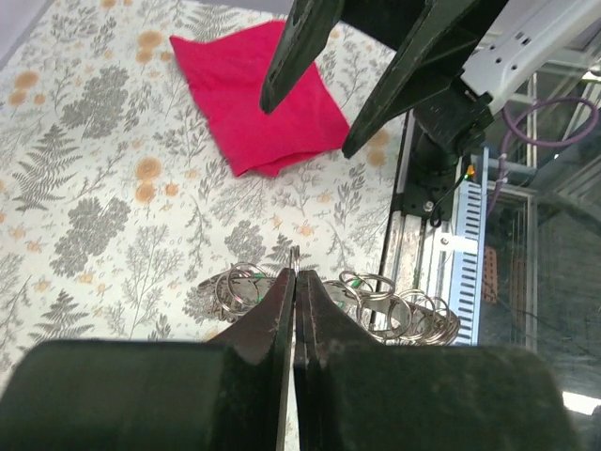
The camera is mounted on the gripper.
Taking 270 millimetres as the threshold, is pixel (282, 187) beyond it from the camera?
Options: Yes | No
Yes
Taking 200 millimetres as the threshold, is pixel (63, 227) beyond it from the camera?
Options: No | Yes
Yes
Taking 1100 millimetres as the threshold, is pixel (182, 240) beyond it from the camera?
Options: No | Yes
No
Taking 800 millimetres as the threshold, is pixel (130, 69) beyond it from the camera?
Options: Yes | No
No
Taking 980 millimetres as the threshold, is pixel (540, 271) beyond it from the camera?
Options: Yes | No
No
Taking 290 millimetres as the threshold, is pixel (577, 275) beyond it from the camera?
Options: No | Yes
Yes
